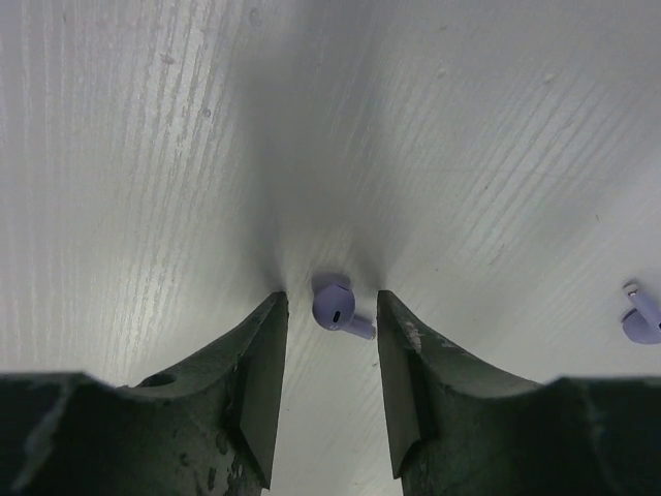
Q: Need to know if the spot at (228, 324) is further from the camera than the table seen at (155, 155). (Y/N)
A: Y
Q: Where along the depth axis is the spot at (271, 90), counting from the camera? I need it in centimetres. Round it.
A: 10
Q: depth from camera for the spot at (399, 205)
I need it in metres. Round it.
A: 0.13
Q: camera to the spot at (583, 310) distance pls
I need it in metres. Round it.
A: 0.17
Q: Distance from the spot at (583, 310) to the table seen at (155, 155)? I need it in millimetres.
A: 171
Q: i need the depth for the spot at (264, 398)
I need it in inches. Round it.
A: 4
